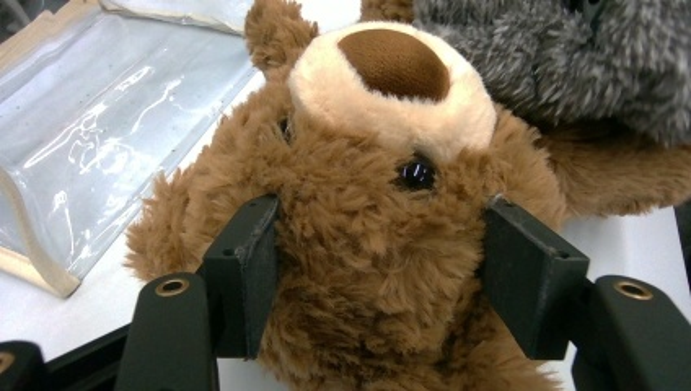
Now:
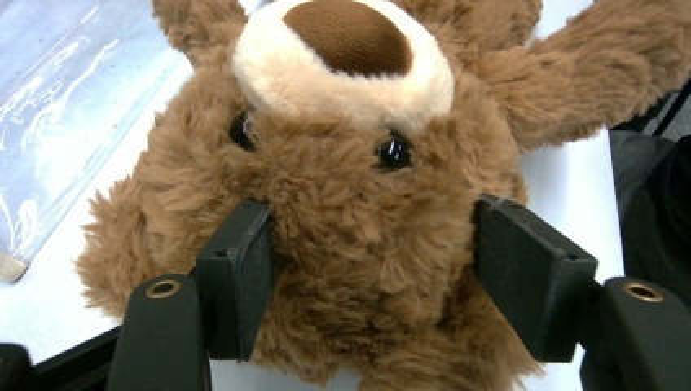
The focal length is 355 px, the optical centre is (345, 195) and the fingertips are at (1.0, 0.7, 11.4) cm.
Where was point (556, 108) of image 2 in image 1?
[618, 176]
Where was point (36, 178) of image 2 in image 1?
[96, 195]
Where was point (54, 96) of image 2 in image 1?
[120, 119]
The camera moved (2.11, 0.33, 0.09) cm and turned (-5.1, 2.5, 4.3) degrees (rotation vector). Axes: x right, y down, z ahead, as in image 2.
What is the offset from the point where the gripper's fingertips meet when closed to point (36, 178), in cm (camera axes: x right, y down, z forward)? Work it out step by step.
Match in image 1: (96, 195)
Lens distortion: small
Without the rotation = (96, 195) rotated by (5.1, -2.5, -4.3) degrees = (71, 183)
Parallax in x = 71 - 36 = 35 px
Pixels from centre = 71 - 345 = -274 px
Depth = (focal length · move right - pixels from centre · move ahead) / parallax = (355 · 2.11 - (-274) · 0.09) / 35 = (749.05 - (-24.66)) / 35 = 773.71 / 35 = 22.1 cm
Right of the camera ≈ -19.5 cm
Down from the camera ≈ -1.1 cm
Offset = (right, down, depth) - fingertips = (-19.5, -1.1, 22.1) - (1.0, 0.7, 11.4) = (-20.5, -1.8, 10.7) cm
Between the fingers? no
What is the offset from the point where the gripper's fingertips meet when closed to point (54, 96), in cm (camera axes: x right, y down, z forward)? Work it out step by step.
Match in image 1: (120, 119)
Lens distortion: small
Without the rotation = (120, 119) rotated by (5.1, -2.5, -4.3) degrees = (86, 101)
Parallax in x = 86 - 54 = 32 px
Pixels from centre = 86 - 345 = -259 px
Depth = (focal length · move right - pixels from centre · move ahead) / parallax = (355 · 2.11 - (-259) · 0.09) / 32 = (749.05 - (-23.31)) / 32 = 772.36 / 32 = 24.1 cm
Right of the camera ≈ -20.0 cm
Down from the camera ≈ -6.8 cm
Offset = (right, down, depth) - fingertips = (-20.0, -6.8, 24.1) - (1.0, 0.7, 11.4) = (-21.0, -7.5, 12.7) cm
Between the fingers? no
